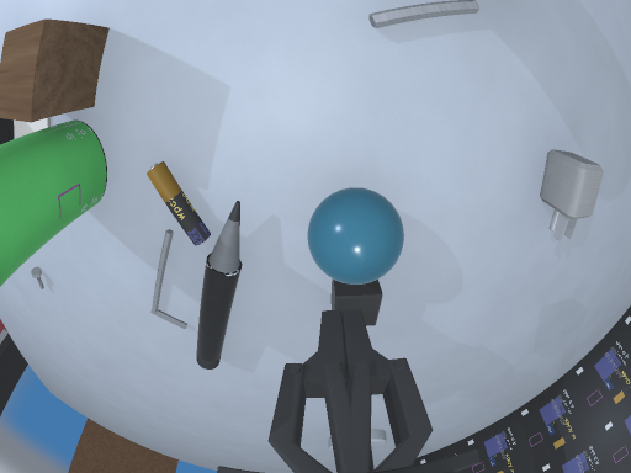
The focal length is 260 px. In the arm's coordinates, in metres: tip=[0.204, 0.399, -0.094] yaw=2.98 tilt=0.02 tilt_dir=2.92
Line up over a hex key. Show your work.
Hex key: at (159, 282)
Going straight down, the gripper lands at: (340, 317)
Offset right in the image ≈ -0.109 m
Offset up in the image ≈ 0.006 m
Image right, in the arm's axes = (cos(yaw), sin(yaw)) = (cos(2.98), sin(2.98)) = (-0.987, 0.161)
Image up, in the arm's axes = (-sin(yaw), cos(yaw)) = (-0.161, -0.987)
Move = offset right · image right + offset up · image up = -0.109 · (-0.987, 0.161) + 0.006 · (-0.161, -0.987) = (0.107, -0.023) m
Goal = tip + move = (0.204, 0.399) + (0.107, -0.023) = (0.311, 0.376) m
Distance to move = √(0.107² + (-0.023)²) = 0.109 m
Lined up already (within 0.02 m)? 0.109 ≥ 0.02, so no
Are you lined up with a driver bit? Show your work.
Driver bit: at (422, 12)
Going straight down, the gripper lands at: (340, 317)
Offset right in the image ≈ 0.034 m
Offset up in the image ≈ 0.141 m
Image right, in the arm's axes = (cos(yaw), sin(yaw)) = (cos(2.98), sin(2.98)) = (-0.987, 0.161)
Image up, in the arm's axes = (-sin(yaw), cos(yaw)) = (-0.161, -0.987)
Move = offset right · image right + offset up · image up = 0.034 · (-0.987, 0.161) + 0.141 · (-0.161, -0.987) = (-0.056, -0.134) m
Goal = tip + move = (0.204, 0.399) + (-0.056, -0.134) = (0.148, 0.265) m
Distance to move = √((-0.056)² + (-0.134)²) = 0.145 m
Lined up (within 0.02 m)? 0.145 ≥ 0.02, so no
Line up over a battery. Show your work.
Battery: at (178, 203)
Going straight down, the gripper lands at: (340, 317)
Offset right in the image ≈ -0.075 m
Offset up in the image ≈ 0.060 m
Image right, in the arm's axes = (cos(yaw), sin(yaw)) = (cos(2.98), sin(2.98)) = (-0.987, 0.161)
Image up, in the arm's axes = (-sin(yaw), cos(yaw)) = (-0.161, -0.987)
Move = offset right · image right + offset up · image up = -0.075 · (-0.987, 0.161) + 0.060 · (-0.161, -0.987) = (0.064, -0.071) m
Goal = tip + move = (0.204, 0.399) + (0.064, -0.071) = (0.268, 0.328) m
Distance to move = √(0.064² + (-0.071)²) = 0.096 m
Lined up already (within 0.02 m)? 0.096 ≥ 0.02, so no
